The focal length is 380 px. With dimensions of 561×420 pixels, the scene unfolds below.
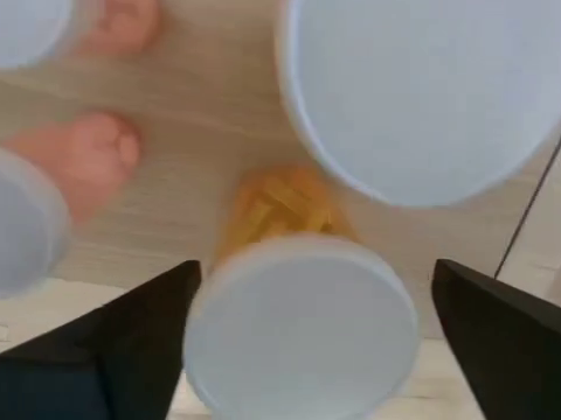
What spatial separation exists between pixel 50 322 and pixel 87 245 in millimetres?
51

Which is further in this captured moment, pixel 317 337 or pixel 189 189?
pixel 189 189

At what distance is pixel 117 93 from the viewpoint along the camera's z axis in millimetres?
162

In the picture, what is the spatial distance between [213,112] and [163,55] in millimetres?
31

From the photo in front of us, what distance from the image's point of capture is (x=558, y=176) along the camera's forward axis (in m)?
0.193

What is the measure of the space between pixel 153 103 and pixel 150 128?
0.037 ft

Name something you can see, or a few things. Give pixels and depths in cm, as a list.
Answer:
- white-capped orange bottle (300, 315): 7.0 cm

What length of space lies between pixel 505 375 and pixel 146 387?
0.072 metres

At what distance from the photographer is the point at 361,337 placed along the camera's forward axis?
0.074 meters

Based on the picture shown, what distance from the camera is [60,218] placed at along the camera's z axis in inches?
2.68

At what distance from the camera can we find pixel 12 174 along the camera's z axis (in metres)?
0.063

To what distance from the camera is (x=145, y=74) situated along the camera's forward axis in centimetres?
16.1

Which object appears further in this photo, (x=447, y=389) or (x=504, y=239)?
(x=447, y=389)

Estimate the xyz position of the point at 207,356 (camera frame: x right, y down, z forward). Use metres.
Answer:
(-0.014, 0.028, 0.072)

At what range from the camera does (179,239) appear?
7.43 inches

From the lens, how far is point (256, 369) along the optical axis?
73mm

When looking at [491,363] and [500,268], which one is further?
[500,268]

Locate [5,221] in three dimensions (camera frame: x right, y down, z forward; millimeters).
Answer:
(-48, 2, 65)
